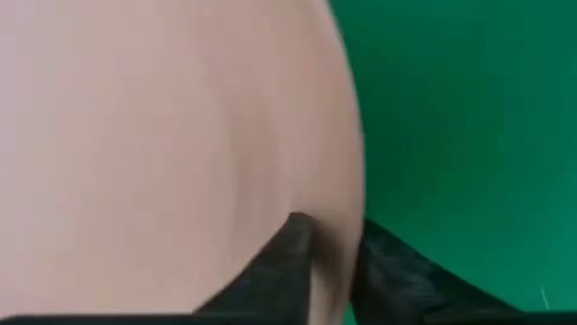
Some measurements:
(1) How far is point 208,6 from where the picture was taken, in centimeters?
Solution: From the viewpoint of this photo, point 208,6 is 10.6 centimeters away.
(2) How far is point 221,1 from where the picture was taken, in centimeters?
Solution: From the viewpoint of this photo, point 221,1 is 10.4 centimeters away.
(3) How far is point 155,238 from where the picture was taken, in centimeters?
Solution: From the viewpoint of this photo, point 155,238 is 12.8 centimeters away.
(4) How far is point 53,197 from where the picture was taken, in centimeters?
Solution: From the viewpoint of this photo, point 53,197 is 13.0 centimeters away.
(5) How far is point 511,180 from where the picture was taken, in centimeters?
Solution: From the viewpoint of this photo, point 511,180 is 12.0 centimeters away.
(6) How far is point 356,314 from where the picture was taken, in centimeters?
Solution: From the viewpoint of this photo, point 356,314 is 9.2 centimeters away.
